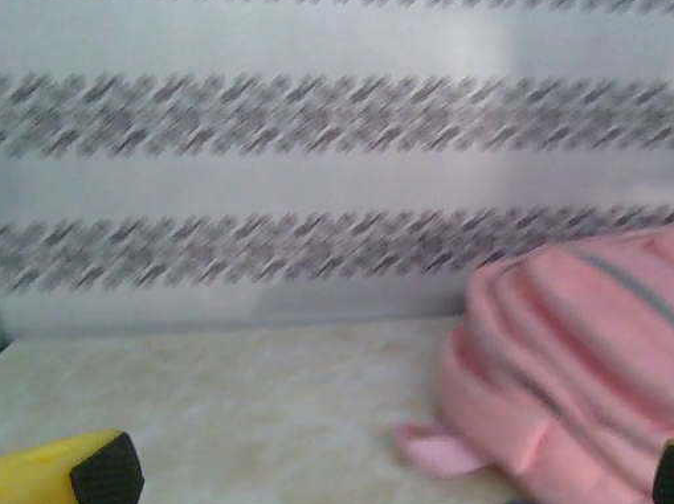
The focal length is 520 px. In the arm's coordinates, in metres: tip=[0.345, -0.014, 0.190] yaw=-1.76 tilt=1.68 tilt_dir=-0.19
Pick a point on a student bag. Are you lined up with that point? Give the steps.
Student bag: pixel (638, 360)
Spot straight below the gripper: below the picture
Offset right in the picture: about 0.155 m
Offset up in the picture: about 0.211 m
Picture right, in the arm's axes = (cos(yaw), sin(yaw)) = (cos(-1.76), sin(-1.76)) = (-0.188, -0.982)
Picture up, in the arm's axes = (-sin(yaw), cos(yaw)) = (0.982, -0.188)
Move = offset right * picture right + offset up * picture up = 0.155 * (-0.188, -0.982) + 0.211 * (0.982, -0.188) = (0.178, -0.192) m
Target = tip + move = (0.345, -0.014) + (0.178, -0.192) = (0.523, -0.206) m
Length of the move = sqrt(0.178^2 + (-0.192)^2) = 0.262 m
Lined up (within 0.02 m)? 0.262 >= 0.02, so no
